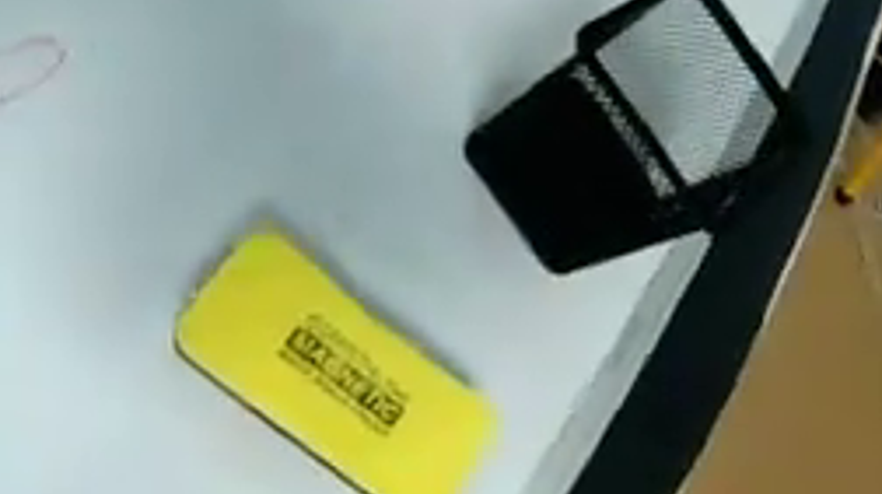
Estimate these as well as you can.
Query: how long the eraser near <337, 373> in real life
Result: ~0.113 m.
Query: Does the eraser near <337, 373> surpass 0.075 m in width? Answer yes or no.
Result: No.
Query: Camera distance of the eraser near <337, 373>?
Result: ~0.239 m.
